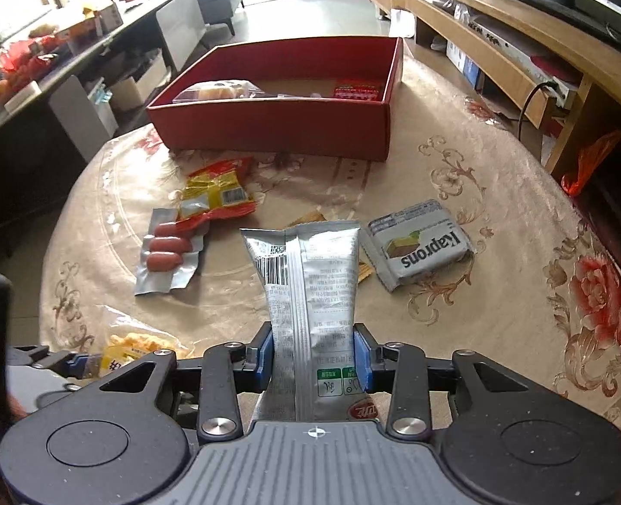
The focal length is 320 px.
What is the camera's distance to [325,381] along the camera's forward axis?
0.387ft

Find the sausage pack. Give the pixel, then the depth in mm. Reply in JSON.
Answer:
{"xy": [168, 254], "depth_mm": 264}

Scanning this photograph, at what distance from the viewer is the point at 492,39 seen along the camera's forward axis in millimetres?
413

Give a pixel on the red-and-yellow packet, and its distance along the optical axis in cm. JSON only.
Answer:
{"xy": [217, 194], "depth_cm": 27.8}

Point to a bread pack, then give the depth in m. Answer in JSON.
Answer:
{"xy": [217, 91], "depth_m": 0.308}

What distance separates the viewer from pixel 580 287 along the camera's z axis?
0.203m

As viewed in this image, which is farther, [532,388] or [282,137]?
[282,137]

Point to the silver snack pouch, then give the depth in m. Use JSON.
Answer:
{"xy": [309, 275], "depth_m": 0.137}

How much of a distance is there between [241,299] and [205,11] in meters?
1.702

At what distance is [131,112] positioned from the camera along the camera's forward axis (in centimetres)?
79.2

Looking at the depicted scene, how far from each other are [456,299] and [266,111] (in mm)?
237

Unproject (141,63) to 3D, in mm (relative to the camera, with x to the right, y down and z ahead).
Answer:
(-553, -617, 815)

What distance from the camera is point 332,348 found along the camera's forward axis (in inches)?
4.84

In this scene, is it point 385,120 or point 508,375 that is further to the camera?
point 385,120

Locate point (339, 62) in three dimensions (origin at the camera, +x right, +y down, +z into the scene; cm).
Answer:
(3.8, -25.8, 38.4)

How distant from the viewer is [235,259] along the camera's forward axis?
0.267 meters

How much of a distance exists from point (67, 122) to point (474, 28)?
0.814 meters

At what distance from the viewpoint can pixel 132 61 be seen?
0.817 meters

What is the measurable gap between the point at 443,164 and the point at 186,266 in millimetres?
259

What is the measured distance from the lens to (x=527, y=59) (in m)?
0.343

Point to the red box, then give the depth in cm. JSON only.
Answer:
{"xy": [283, 125], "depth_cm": 29.7}

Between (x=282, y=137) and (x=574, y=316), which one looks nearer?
(x=574, y=316)
